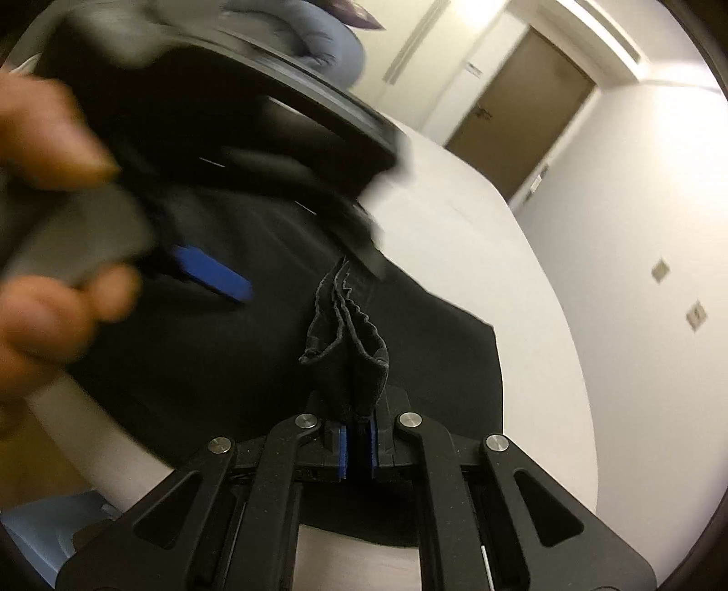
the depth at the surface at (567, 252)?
Judging by eye, the surface at (567, 252) is 164 centimeters from the camera.
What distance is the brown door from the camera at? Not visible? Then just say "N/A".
The brown door lies at roughly 181 centimeters from the camera.
